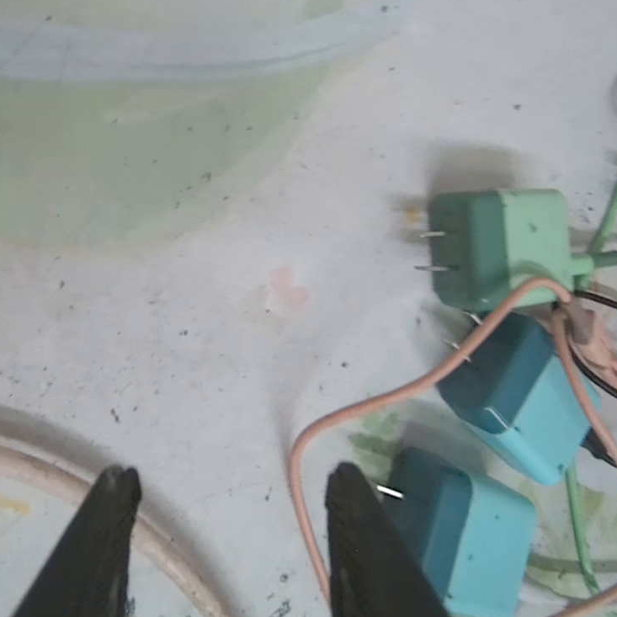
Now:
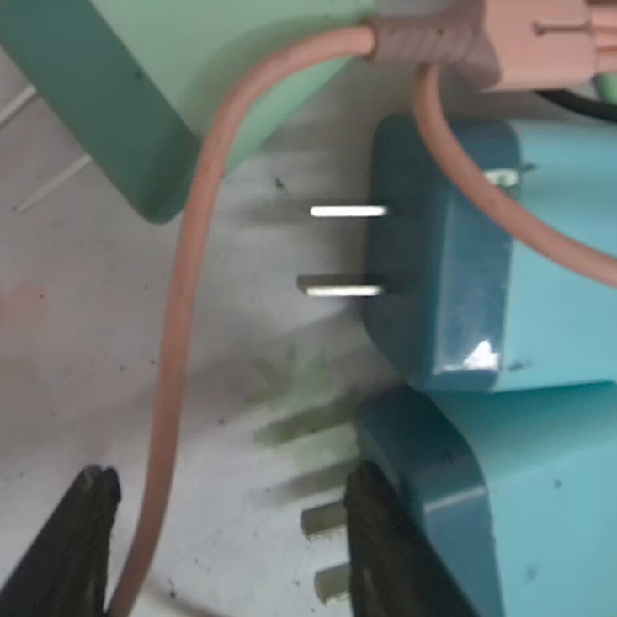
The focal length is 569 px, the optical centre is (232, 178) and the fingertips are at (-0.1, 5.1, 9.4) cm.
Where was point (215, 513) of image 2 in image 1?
[316, 464]
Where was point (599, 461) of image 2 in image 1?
[514, 520]
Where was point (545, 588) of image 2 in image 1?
[471, 571]
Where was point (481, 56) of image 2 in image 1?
[586, 332]
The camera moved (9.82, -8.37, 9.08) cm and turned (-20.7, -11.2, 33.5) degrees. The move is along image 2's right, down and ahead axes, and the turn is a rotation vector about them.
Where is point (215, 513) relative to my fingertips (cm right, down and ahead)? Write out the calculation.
In image 1: (316, 464)
Lens distortion: small
With the camera's turn undone = (316, 464) rotated by (20.7, 11.2, -33.5) degrees = (504, 138)
Disparity in y = 138 - 513 = -375 px
Pixels from centre = 138 - 178 = -40 px
Depth = (focal length · move down - pixels from centre · move ahead) / disparity = (569 · (-8.37) - (-40) · 9.08) / (-375) = (-4762.53 - (-363.2)) / (-375) = -4399.33 / (-375) = 11.7 cm
Right of the camera ≈ -0.4 cm
Down from the camera ≈ 6.5 cm
From the fingertips = (right, down, depth) - fingertips = (-0.4, 6.5, 11.7) - (-0.1, 5.1, 9.4) = (-0.3, 1.4, 2.3) cm
If I closed now, would that point be between the fingertips? no
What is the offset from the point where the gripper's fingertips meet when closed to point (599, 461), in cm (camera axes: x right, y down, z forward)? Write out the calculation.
In image 1: (514, 520)
Lens distortion: small
With the camera's turn undone = (514, 520) rotated by (20.7, 11.2, -33.5) degrees = (729, 76)
Disparity in y = 76 - 461 = -385 px
Pixels from centre = 76 - 178 = -102 px
Depth = (focal length · move down - pixels from centre · move ahead) / disparity = (569 · (-8.37) - (-102) · 9.08) / (-385) = (-4762.53 - (-926.16)) / (-385) = -3836.37 / (-385) = 10.0 cm
Right of the camera ≈ 6.4 cm
Down from the camera ≈ 4.6 cm
From the fingertips = (right, down, depth) - fingertips = (6.4, 4.6, 10.0) - (-0.1, 5.1, 9.4) = (6.5, -0.5, 0.6) cm
If I closed now, would that point be between the fingertips? no
